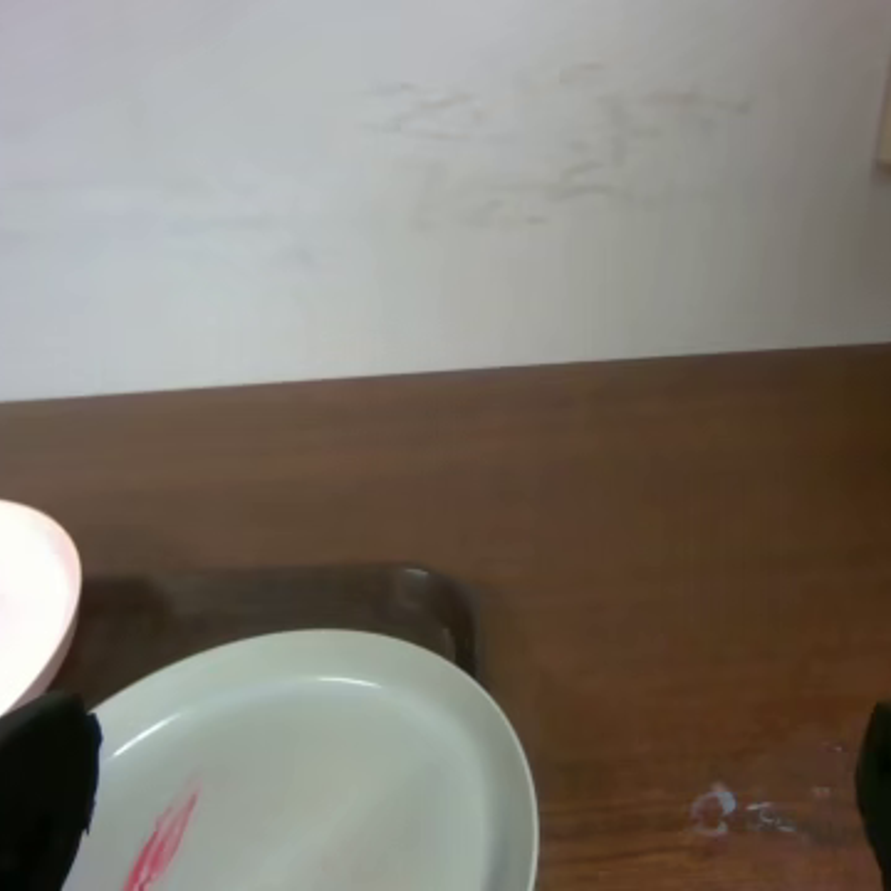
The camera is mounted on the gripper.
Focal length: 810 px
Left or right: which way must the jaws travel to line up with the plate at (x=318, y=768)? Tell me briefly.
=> That's left.
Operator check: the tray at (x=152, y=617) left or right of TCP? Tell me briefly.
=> Left for the tray at (x=152, y=617).
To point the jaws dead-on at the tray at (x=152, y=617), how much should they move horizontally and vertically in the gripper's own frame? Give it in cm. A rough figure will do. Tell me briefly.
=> Go 15 centimetres left and 16 centimetres down.
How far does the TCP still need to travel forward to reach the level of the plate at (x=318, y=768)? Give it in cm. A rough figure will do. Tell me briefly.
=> 15 centimetres along the approach axis.
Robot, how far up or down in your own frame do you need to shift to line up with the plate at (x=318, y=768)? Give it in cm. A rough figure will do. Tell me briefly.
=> I'd say 17 centimetres down.
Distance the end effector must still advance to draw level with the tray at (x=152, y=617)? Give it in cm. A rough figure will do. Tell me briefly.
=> 24 centimetres more.
